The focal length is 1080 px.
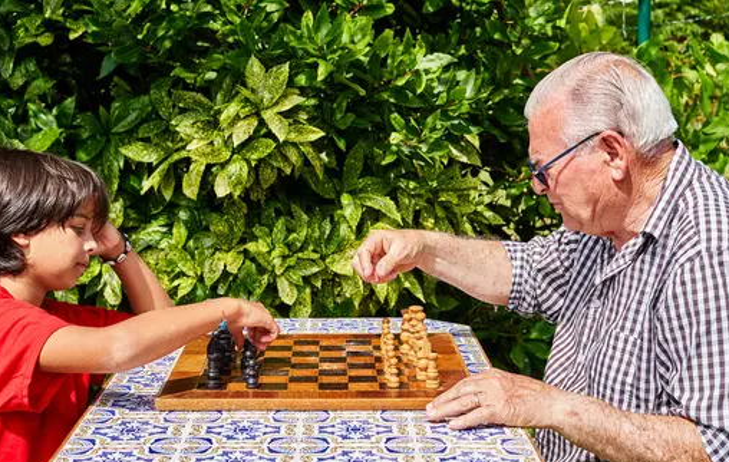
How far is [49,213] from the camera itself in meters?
3.03

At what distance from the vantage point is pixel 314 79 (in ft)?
13.6

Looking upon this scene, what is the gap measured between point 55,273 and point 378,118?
170 centimetres

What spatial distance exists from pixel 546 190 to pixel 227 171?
141 cm

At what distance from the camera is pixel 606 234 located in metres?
3.15

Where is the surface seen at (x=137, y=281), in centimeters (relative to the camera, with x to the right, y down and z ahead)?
(-81, 18, 383)

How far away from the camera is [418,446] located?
8.37 ft

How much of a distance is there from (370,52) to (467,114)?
0.52 metres

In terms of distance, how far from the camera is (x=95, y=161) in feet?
14.0

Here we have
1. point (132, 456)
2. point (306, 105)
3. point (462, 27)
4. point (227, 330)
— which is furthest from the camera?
point (462, 27)

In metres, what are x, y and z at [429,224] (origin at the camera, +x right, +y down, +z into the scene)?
(0.27, -0.03, 4.42)

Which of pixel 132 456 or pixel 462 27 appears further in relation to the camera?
pixel 462 27

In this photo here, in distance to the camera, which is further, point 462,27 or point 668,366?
point 462,27

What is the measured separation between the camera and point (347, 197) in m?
4.28

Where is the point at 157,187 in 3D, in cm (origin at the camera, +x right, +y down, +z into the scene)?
(-82, -17, 423)

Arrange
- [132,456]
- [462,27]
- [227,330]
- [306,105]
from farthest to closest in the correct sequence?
[462,27] > [306,105] > [227,330] > [132,456]

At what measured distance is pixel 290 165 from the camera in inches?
164

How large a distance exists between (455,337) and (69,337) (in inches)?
55.6

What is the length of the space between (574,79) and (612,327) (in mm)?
691

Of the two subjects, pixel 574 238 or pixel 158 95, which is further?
pixel 158 95

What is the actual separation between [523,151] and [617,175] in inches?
74.9

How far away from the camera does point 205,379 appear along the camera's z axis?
120 inches

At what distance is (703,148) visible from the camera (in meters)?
5.34
